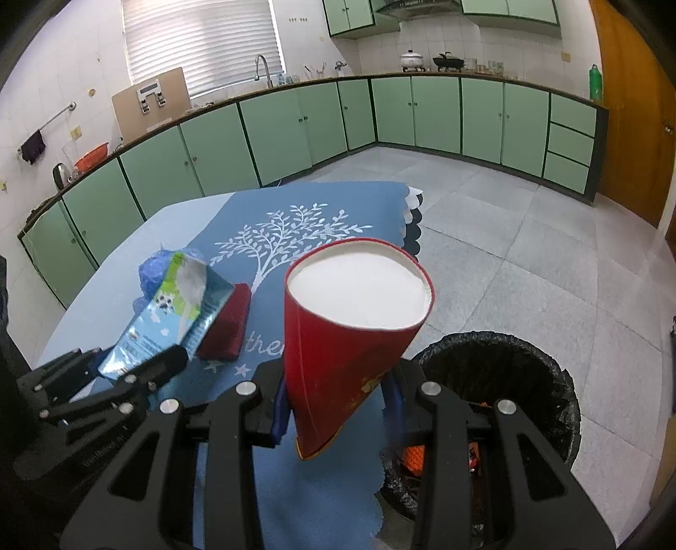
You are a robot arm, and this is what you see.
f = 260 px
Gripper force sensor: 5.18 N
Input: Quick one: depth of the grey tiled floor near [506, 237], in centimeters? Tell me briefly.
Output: 102.1 cm from the camera.
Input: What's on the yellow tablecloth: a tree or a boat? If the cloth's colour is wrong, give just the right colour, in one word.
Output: Blue
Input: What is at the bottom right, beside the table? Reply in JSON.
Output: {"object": "trash bin"}
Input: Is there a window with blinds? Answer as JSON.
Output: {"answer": "yes"}
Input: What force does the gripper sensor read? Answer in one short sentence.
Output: The gripper force sensor reads 5.18 N.
